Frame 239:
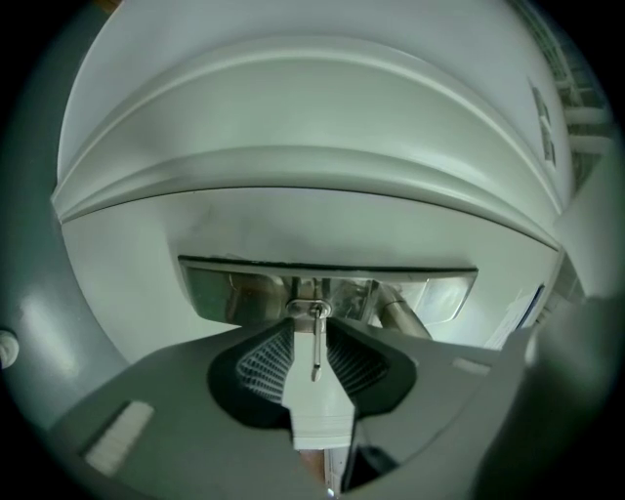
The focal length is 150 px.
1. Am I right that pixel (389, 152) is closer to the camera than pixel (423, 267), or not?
yes
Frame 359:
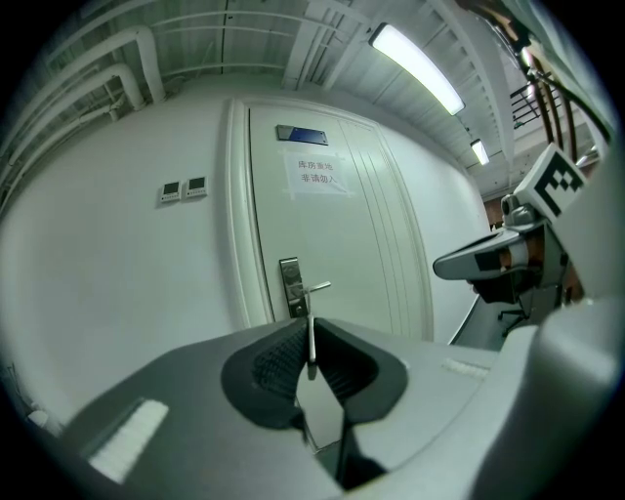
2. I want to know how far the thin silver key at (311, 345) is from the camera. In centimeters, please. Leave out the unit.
9.6
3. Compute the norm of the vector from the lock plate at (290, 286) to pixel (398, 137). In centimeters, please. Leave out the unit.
157.0
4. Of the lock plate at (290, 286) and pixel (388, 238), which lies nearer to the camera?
lock plate at (290, 286)
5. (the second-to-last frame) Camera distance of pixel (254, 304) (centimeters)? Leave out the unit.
11.8
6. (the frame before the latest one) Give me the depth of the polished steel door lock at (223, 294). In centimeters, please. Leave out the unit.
11.7
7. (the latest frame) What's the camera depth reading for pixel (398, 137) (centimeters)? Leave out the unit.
104.7
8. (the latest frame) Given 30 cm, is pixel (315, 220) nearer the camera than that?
no
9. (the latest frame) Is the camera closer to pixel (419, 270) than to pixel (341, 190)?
no
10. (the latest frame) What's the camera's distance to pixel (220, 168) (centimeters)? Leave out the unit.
49.9
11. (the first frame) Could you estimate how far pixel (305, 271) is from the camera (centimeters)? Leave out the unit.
11.1
